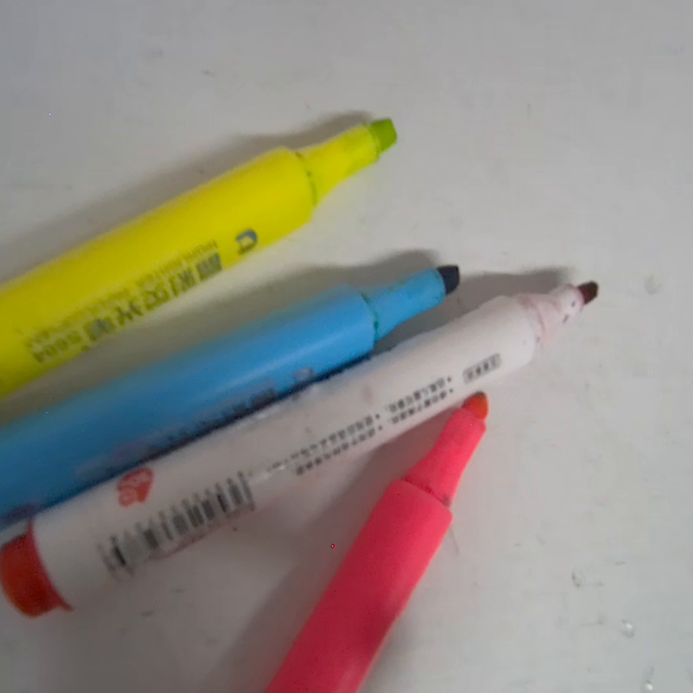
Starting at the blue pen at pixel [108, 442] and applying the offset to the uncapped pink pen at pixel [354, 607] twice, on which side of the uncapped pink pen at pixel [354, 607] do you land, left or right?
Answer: right
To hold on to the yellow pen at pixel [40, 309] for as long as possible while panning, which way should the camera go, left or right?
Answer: left
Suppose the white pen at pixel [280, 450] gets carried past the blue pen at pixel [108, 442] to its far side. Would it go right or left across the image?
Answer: left
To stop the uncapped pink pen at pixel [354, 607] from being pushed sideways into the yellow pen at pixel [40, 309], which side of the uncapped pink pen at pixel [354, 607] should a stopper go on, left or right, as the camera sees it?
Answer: left
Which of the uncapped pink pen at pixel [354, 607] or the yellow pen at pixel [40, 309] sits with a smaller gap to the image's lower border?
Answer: the uncapped pink pen
